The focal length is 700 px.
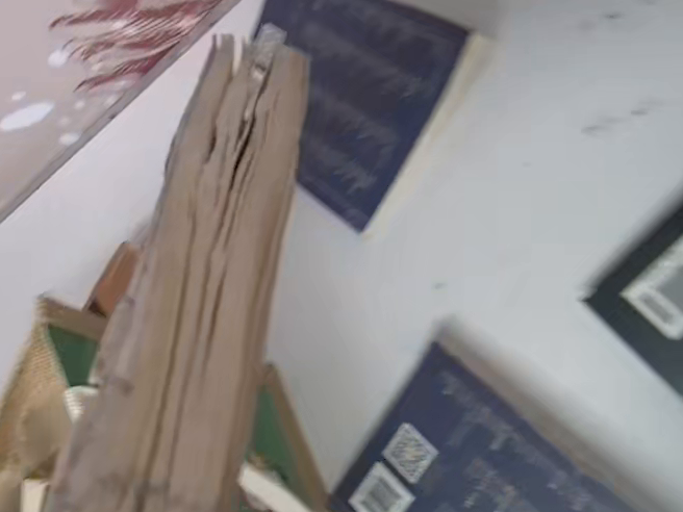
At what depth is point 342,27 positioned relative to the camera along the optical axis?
20.77 inches

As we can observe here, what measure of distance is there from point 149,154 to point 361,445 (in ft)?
1.091

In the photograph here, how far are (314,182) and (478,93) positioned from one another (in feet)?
0.383

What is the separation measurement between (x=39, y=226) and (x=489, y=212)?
50.6 centimetres

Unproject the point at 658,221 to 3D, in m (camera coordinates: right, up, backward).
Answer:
(0.147, 0.013, -0.416)

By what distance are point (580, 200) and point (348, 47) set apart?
7.23 inches

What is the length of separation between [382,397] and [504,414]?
8.4 centimetres

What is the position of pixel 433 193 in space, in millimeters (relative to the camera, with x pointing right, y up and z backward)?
(51, 35, -486)

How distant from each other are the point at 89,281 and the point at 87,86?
0.628ft

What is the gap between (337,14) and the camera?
52.9cm

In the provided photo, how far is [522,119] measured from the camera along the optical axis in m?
0.464

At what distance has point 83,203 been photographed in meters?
0.702

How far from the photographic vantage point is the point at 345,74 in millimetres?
524

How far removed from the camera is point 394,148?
19.43 inches

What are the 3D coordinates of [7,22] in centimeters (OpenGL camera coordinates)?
(-30.4, 20.4, -60.7)

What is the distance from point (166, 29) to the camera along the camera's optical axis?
0.676 metres

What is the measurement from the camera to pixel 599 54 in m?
0.448

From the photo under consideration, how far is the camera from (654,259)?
0.398 meters
